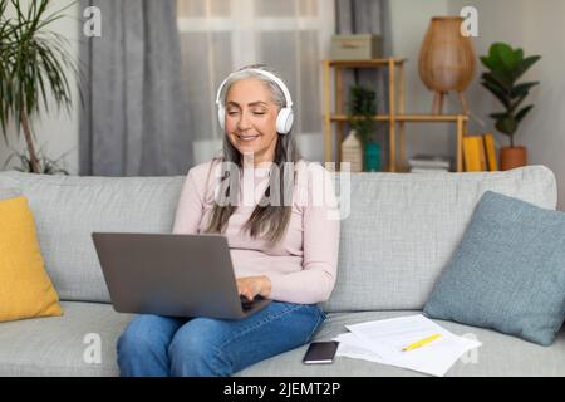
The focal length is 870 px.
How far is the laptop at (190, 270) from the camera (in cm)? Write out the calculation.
Edge pixels: (109, 296), (268, 301)
True size ≈ 34.3 cm
Size in the image = √((268 − 109)² + (301 − 296)²) = 159 px
Distance from the camera = focal length × true size / size in the image = 870 × 34.3 / 159 = 187.7 cm
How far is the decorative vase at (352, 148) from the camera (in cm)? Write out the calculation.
Edge pixels: (352, 129), (352, 172)
True size ≈ 21.9 cm
Size in the image = 172 − 129 = 43 px
Distance from the camera = focal length × true size / size in the image = 870 × 21.9 / 43 = 443.1 cm
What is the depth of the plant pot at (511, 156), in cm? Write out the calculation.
Edge pixels: (499, 158), (527, 158)
True size ≈ 13.0 cm
Size in the image = 527 − 499 = 28 px
Distance from the camera = focal length × true size / size in the image = 870 × 13.0 / 28 = 403.9 cm
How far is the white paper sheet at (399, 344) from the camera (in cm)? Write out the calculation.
Edge pixels: (345, 326), (468, 352)
True size ≈ 29.6 cm
Size in the image = √((468 − 345)² + (352 − 326)²) = 126 px
Distance from the camera = focal length × true size / size in the image = 870 × 29.6 / 126 = 204.4 cm
